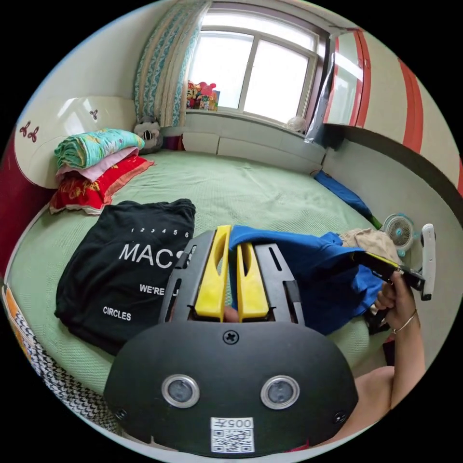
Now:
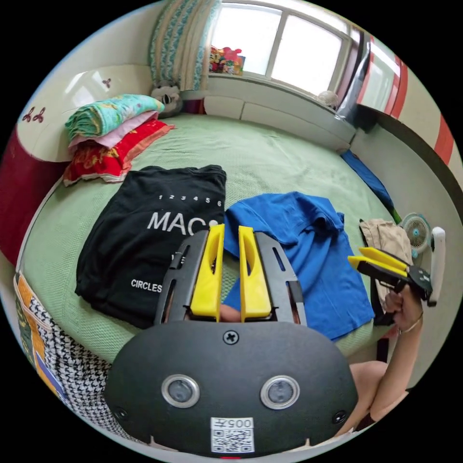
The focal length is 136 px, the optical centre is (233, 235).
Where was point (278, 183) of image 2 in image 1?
[249, 212]
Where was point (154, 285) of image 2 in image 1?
[123, 313]
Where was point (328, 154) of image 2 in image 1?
[301, 178]
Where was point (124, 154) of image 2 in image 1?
[105, 188]
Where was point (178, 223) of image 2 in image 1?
[146, 254]
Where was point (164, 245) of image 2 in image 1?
[132, 275]
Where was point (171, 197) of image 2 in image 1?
[142, 229]
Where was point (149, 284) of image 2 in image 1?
[119, 312]
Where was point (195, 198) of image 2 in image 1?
[163, 231]
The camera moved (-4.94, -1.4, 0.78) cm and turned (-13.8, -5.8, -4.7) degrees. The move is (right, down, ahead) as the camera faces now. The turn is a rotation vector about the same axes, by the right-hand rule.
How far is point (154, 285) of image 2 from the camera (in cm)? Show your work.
Match in image 1: (123, 313)
Lens distortion: too large to triangulate
Depth by eye: about 23.5 cm
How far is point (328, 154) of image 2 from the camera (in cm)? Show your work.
Match in image 1: (301, 178)
Lens distortion: too large to triangulate
Depth by eye: about 111.8 cm
